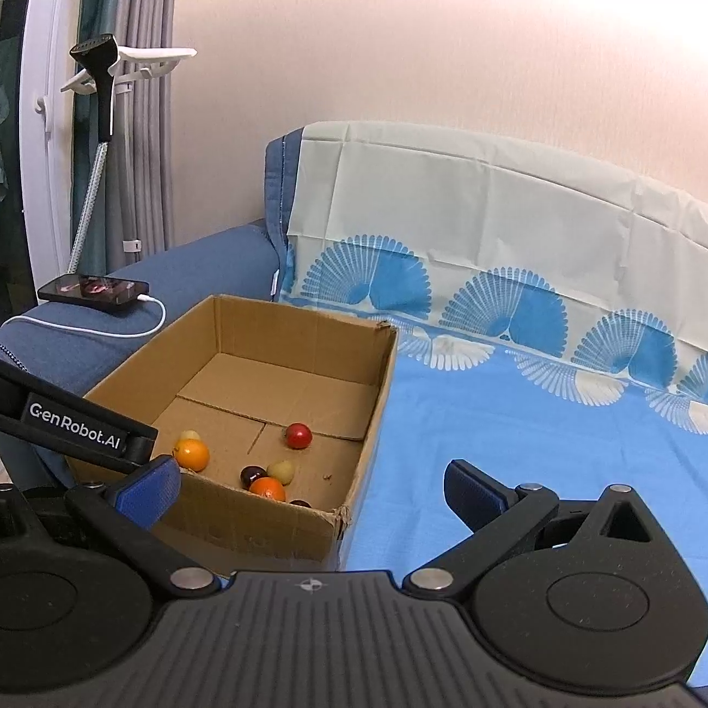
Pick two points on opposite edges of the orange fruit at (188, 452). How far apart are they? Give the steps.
Real size ≈ 4.0 cm
Endpoints: (174, 448), (209, 459)
Apparent size = sqrt((209 - 174)^2 + (459 - 448)^2) = 37 px
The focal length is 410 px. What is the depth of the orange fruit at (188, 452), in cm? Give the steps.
Distance = focal length * real size / apparent size = 410 * 4.0 / 37 = 44.3 cm
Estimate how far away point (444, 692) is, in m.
0.034
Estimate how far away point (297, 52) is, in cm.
81.9
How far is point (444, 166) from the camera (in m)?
0.713
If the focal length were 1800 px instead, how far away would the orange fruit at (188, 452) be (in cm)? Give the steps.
Distance = focal length * real size / apparent size = 1800 * 4.0 / 37 = 194.6 cm
